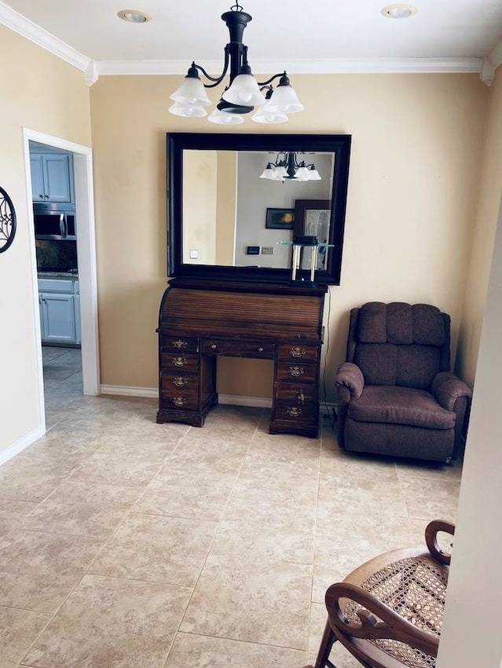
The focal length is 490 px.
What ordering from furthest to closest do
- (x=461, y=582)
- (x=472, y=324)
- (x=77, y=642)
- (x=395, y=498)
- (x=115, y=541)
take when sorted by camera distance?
(x=472, y=324)
(x=395, y=498)
(x=115, y=541)
(x=77, y=642)
(x=461, y=582)

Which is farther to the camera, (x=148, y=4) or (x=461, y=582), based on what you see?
(x=148, y=4)

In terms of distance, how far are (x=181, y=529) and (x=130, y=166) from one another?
2893mm

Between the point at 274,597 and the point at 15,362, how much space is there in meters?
2.22

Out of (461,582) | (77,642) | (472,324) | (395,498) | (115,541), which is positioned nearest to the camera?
(461,582)

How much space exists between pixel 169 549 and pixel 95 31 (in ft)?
10.5

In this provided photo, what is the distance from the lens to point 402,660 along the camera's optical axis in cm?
131

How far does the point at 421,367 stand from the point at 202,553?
215cm

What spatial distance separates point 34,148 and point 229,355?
378cm

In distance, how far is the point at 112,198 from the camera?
13.3 feet

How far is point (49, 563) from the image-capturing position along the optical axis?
7.20 feet

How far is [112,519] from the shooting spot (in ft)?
8.36

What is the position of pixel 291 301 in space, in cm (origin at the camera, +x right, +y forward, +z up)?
(29, 357, 24)

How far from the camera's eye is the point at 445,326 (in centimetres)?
362

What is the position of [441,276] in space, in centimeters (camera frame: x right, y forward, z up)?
(148, 377, 45)

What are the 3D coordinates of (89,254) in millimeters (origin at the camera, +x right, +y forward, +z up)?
(-1357, 4095, 669)

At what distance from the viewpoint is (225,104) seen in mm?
2365

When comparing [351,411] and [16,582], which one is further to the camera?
[351,411]

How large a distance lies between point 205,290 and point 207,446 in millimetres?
1151

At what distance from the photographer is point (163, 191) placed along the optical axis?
3977 mm

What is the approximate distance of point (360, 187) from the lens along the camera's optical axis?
3742mm

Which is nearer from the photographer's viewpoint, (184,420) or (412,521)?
(412,521)

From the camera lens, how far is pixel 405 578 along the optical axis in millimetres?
1575
